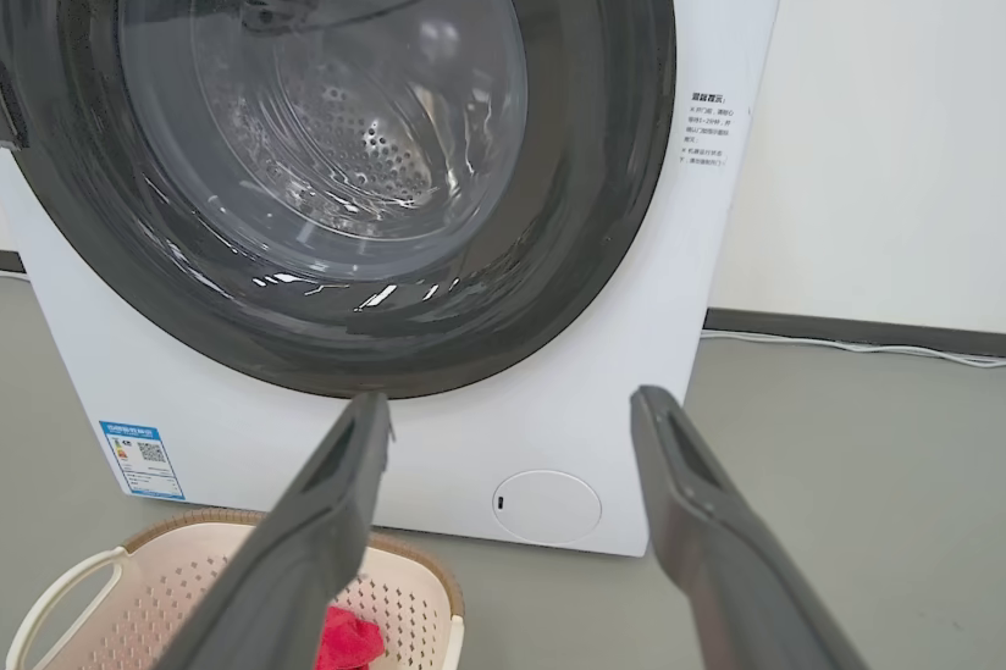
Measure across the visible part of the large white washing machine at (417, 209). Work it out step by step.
True size ≈ 62.3 cm
Edges: (6, 209), (727, 209)
Size in the image = 727 − 6 = 721 px
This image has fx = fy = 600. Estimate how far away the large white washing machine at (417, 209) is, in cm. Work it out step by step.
Depth = focal length × true size ÷ size in the image = 600 × 62.3 ÷ 721 = 51.8 cm
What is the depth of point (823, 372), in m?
1.047
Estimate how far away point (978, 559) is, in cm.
69.7
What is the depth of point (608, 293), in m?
0.514
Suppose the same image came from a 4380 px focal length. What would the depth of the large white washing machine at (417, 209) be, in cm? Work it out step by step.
Depth = focal length × true size ÷ size in the image = 4380 × 62.3 ÷ 721 = 378.5 cm
